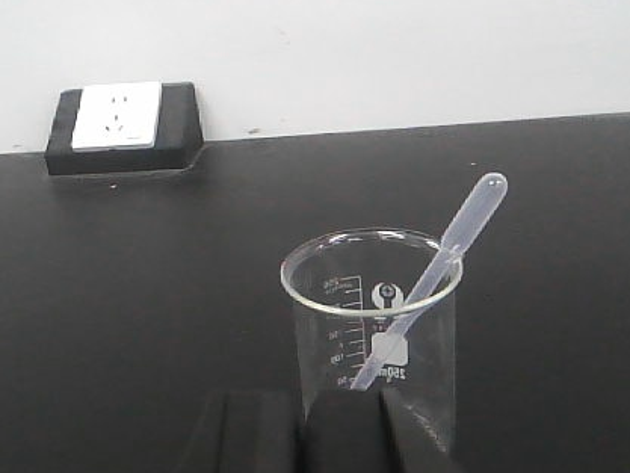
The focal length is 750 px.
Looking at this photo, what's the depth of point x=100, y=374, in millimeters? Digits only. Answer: 418
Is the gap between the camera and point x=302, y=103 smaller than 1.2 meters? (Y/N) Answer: Y.
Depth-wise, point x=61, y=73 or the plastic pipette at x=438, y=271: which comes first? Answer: plastic pipette at x=438, y=271
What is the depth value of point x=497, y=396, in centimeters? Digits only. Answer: 36.8
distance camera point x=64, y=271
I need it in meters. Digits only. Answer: 0.549
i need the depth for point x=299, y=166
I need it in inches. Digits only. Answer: 28.5
